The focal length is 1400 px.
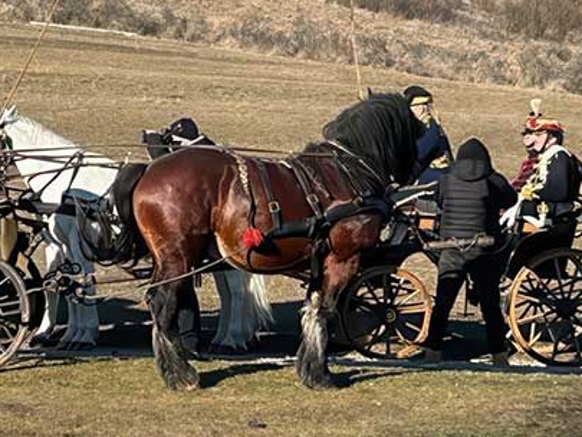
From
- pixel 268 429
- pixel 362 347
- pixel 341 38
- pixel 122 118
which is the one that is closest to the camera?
pixel 268 429

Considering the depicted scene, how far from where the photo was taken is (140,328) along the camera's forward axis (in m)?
12.5

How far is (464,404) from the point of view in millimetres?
9454

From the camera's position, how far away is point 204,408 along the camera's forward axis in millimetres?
8986

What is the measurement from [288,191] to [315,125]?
18.5 metres

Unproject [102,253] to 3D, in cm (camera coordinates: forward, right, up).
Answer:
(968, -131, -25)

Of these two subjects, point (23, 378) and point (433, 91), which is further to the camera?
point (433, 91)

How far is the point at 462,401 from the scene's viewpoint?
9.53 m

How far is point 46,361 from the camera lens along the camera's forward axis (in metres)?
10.3

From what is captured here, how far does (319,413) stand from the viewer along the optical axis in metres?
9.01

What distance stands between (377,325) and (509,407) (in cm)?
222

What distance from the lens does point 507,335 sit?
11991 mm

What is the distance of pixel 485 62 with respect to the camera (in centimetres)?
4156

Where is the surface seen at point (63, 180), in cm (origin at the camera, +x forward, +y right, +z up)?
(1153, -189, 31)

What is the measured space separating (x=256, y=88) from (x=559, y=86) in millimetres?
11034

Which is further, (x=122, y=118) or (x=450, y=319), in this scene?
(x=122, y=118)

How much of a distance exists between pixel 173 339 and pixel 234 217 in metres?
0.93

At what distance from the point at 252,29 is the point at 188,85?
1295cm

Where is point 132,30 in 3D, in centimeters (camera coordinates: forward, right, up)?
(4177, -475, 565)

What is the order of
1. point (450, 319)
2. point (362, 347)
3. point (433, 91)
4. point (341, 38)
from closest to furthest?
point (362, 347)
point (450, 319)
point (433, 91)
point (341, 38)

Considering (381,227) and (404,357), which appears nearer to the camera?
(381,227)

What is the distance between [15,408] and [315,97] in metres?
23.0

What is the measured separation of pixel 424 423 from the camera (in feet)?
29.3
